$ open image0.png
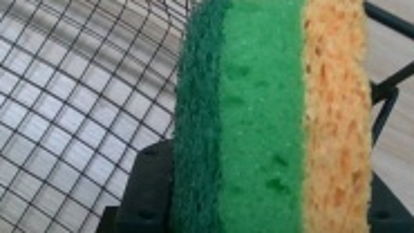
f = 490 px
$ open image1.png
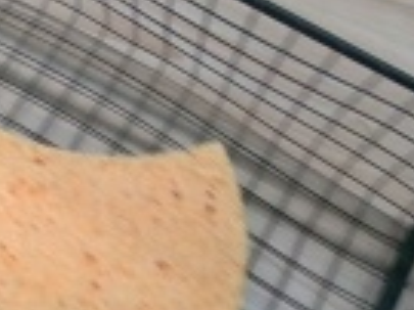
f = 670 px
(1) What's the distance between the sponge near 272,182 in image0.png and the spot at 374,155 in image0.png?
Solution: 8.0 inches
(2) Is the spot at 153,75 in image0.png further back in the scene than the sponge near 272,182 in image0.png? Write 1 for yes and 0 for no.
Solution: 1
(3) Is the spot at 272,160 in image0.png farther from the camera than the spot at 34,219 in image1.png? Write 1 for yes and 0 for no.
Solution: 0
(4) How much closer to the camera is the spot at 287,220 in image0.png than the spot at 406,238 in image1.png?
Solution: 7.4 inches
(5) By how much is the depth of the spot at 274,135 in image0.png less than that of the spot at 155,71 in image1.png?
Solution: 7.7 inches
